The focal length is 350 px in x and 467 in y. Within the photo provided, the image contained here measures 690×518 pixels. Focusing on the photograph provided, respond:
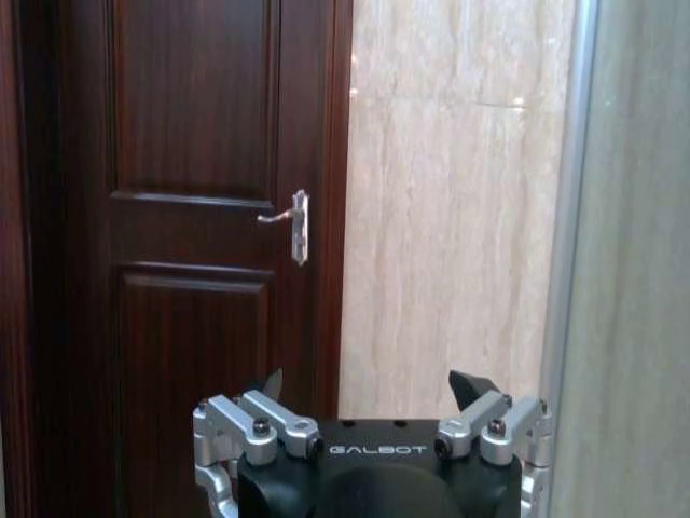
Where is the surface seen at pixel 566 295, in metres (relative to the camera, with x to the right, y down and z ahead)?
(0.465, 0.051, 0.752)

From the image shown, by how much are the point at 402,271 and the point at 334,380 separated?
9.38 inches

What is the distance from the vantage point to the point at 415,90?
2.477 feet

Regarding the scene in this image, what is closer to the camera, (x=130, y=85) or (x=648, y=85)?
(x=648, y=85)

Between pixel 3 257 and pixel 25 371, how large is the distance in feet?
0.657

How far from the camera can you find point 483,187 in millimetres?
775

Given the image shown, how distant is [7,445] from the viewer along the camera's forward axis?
80.5cm

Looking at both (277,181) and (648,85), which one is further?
(277,181)

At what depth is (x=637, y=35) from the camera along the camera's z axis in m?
0.668

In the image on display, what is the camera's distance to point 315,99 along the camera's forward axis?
2.781ft

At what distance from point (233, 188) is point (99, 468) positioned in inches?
26.14

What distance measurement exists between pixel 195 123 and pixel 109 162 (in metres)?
0.232

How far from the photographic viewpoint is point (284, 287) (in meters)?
0.881

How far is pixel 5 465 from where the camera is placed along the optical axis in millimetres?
806

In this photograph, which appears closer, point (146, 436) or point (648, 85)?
point (648, 85)

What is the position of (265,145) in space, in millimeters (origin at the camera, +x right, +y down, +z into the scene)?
(-207, -218, 863)

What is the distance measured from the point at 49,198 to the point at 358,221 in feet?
2.453

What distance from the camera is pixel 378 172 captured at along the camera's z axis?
768 millimetres

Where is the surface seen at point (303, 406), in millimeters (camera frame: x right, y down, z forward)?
(-118, 270, 886)

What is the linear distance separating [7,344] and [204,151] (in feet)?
1.795

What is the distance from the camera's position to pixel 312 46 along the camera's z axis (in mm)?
838
